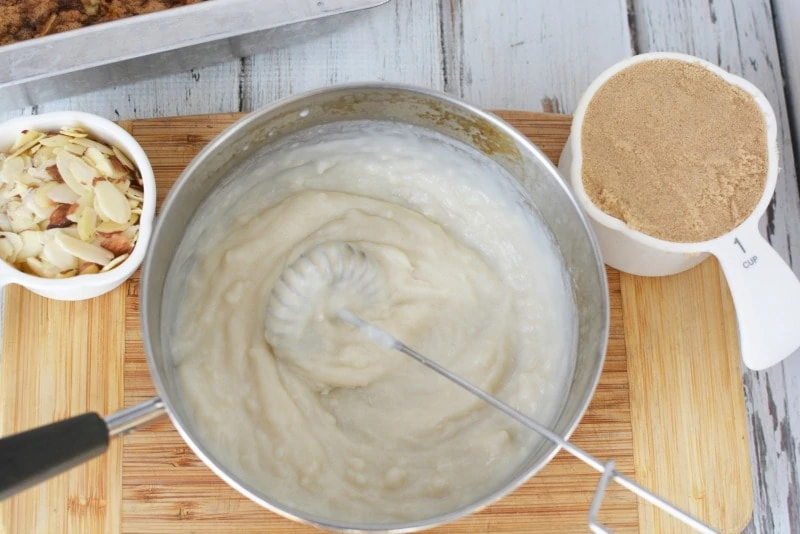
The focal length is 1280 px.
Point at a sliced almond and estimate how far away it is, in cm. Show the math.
Location: (83, 249)
Edges: (55, 238), (110, 260)
Size in pixels = √((110 − 55)² + (260 − 238)²) = 59 px
Actual size ≈ 2.3 cm
Depth = focal length × actual size / size in pixels = 1280 × 2.3 / 59 = 49.9 cm
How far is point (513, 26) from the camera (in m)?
0.607
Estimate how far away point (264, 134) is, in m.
0.506
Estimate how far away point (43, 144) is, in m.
0.511
